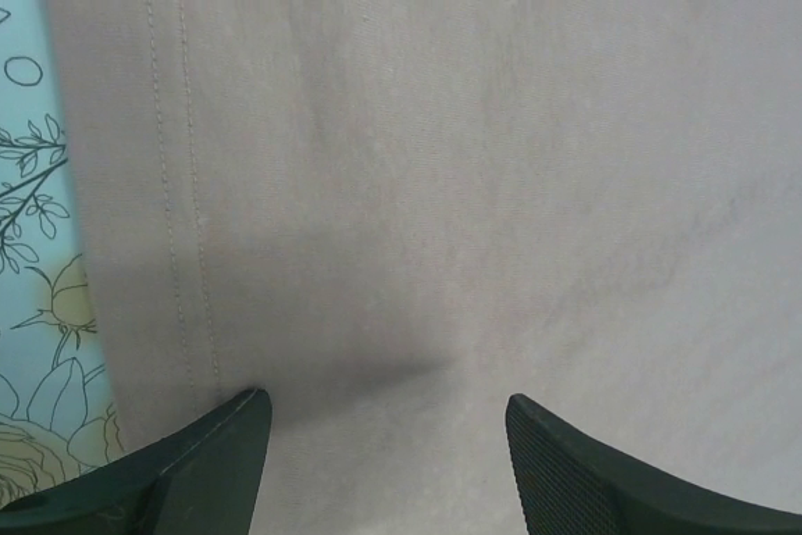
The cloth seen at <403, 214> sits 5 cm from the gripper's fingertips.
